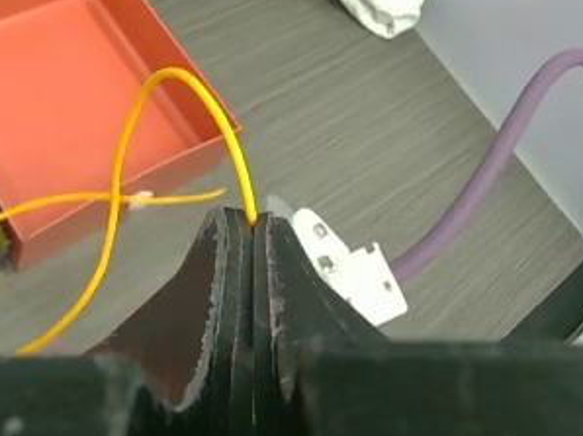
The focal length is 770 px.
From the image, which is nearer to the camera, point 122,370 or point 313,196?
point 122,370

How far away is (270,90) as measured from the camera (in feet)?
2.244

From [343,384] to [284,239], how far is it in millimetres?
86

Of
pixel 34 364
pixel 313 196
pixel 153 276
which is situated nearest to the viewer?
pixel 34 364

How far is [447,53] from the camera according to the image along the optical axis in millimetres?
796

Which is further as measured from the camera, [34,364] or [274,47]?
[274,47]

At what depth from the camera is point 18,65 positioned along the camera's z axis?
1.943 feet

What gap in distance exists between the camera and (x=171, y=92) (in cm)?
62.9

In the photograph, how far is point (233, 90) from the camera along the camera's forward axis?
668 millimetres

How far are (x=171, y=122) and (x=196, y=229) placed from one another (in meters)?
0.095

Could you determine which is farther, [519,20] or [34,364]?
[519,20]

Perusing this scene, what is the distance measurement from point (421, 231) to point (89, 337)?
0.997 feet

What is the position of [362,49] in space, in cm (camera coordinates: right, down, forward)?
(7.0, -16.6, 74.8)

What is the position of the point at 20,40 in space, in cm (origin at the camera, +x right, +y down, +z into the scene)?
(-21.9, -14.3, 60.1)

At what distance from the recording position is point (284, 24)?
72.2 cm

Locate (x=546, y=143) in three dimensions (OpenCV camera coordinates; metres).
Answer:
(0.263, -0.078, 0.796)

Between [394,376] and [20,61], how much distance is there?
616 mm

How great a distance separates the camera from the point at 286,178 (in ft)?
2.142

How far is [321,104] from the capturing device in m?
0.700

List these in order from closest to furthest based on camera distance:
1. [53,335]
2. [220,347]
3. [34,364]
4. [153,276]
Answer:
1. [34,364]
2. [220,347]
3. [53,335]
4. [153,276]

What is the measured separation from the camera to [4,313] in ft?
1.705

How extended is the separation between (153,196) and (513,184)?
365 mm

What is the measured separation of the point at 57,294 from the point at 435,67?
17.40 inches
